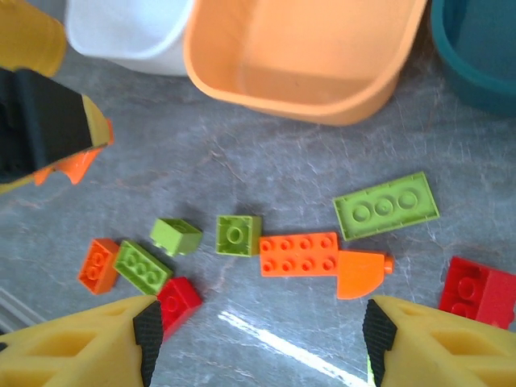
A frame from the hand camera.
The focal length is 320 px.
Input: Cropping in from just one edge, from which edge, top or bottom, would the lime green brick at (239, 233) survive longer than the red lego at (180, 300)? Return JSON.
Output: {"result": "bottom"}
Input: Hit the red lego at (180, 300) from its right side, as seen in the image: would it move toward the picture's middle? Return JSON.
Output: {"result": "no"}
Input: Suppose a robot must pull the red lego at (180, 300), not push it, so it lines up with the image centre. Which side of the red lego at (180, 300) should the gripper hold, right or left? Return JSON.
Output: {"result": "right"}
